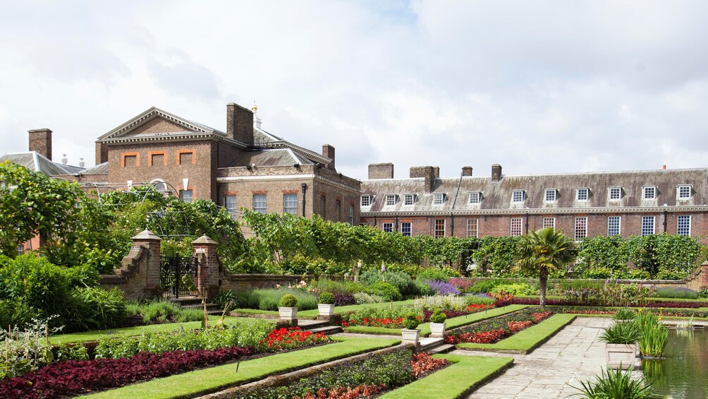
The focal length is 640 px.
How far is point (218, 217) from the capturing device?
2489 cm

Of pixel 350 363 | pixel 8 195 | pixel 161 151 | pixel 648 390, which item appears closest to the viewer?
pixel 648 390

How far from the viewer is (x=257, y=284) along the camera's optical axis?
21.7 metres

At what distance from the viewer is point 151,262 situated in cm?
1631

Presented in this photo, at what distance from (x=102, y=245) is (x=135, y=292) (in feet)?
6.22

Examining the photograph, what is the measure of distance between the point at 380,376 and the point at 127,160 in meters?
32.8

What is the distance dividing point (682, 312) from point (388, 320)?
13.4m

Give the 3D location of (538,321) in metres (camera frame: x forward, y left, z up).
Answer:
(20.95, -6.01, -3.97)

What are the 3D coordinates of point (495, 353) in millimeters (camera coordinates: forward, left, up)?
(14055, -3089, -3358)

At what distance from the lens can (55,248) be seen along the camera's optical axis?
1553cm

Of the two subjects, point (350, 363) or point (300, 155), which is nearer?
point (350, 363)

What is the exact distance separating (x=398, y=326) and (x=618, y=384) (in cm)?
868

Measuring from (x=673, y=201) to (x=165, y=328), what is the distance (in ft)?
139

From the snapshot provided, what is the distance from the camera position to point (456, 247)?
44312 millimetres

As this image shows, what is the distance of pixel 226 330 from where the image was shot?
12.1 m

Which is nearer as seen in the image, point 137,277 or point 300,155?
point 137,277

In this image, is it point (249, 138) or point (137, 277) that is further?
point (249, 138)

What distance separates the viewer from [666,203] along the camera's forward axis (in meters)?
45.5

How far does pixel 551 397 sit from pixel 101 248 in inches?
470

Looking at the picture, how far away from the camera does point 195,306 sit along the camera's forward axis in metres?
17.3

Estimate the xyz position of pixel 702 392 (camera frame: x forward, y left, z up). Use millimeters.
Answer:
(10422, -5649, -3118)

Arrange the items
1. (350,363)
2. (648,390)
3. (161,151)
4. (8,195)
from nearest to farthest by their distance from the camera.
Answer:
1. (648,390)
2. (350,363)
3. (8,195)
4. (161,151)

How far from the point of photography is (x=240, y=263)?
75.4 ft
